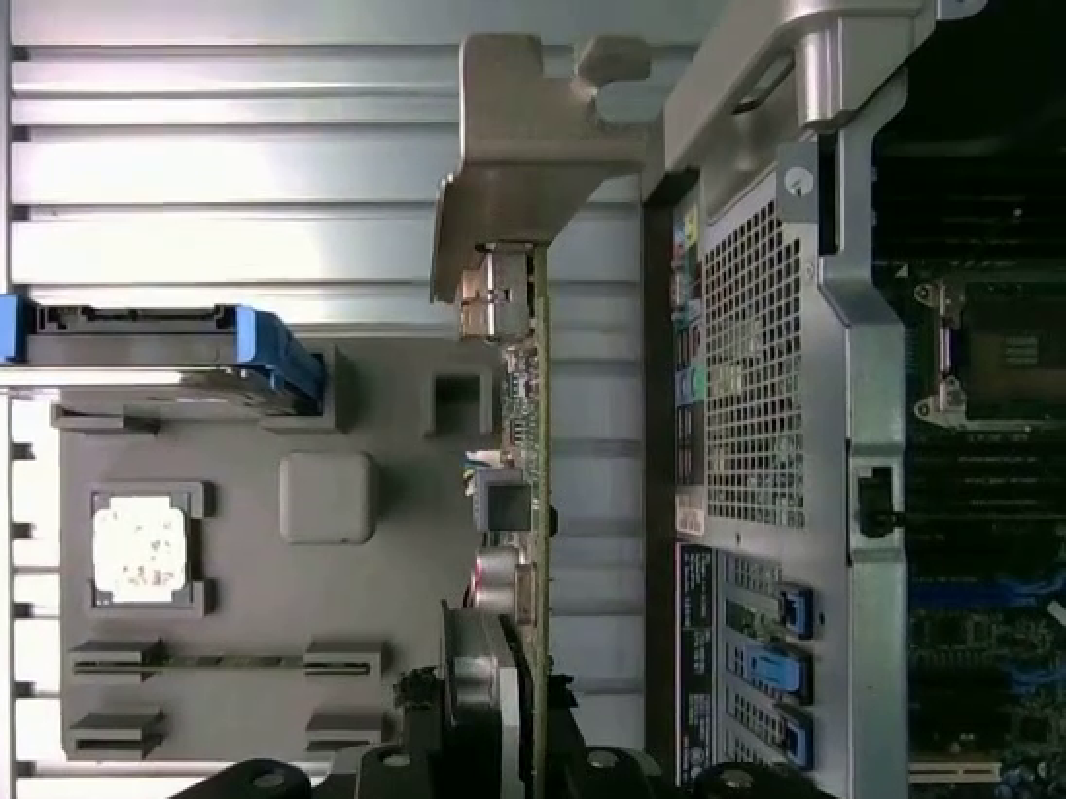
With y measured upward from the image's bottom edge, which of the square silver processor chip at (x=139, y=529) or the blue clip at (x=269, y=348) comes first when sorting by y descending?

the blue clip

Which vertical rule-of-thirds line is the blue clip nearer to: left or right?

left

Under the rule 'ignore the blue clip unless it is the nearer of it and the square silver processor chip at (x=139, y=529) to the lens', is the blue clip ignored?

no

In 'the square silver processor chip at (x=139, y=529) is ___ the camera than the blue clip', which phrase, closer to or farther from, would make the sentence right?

farther from

